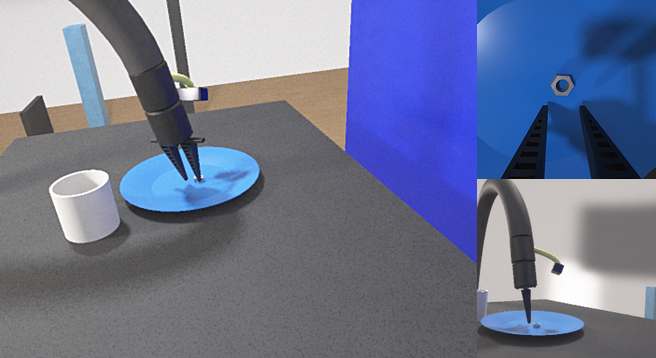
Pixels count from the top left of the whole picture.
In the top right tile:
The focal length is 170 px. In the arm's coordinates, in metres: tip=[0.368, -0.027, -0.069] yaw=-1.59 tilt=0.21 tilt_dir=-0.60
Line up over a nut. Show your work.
Nut: at (566, 88)
Where the gripper would land: (561, 103)
Error right in the picture ≈ 0.003 m
Error up in the picture ≈ 0.014 m
Picture right, in the arm's axes = (cos(yaw), sin(yaw)) = (cos(-1.59), sin(-1.59)) = (-0.019, -1.000)
Picture up, in the arm's axes = (-sin(yaw), cos(yaw)) = (1.000, -0.019)
Move = error right × picture right + error up × picture up = 0.003 × (-0.019, -1.000) + 0.014 × (1.000, -0.019) = (0.014, -0.003) m
Goal = tip + move = (0.368, -0.027) + (0.014, -0.003) = (0.382, -0.030) m
Distance to move = √(0.014² + (-0.003)²) = 0.014 m
Lined up already (within 0.02 m)? 0.014 < 0.02, so yes
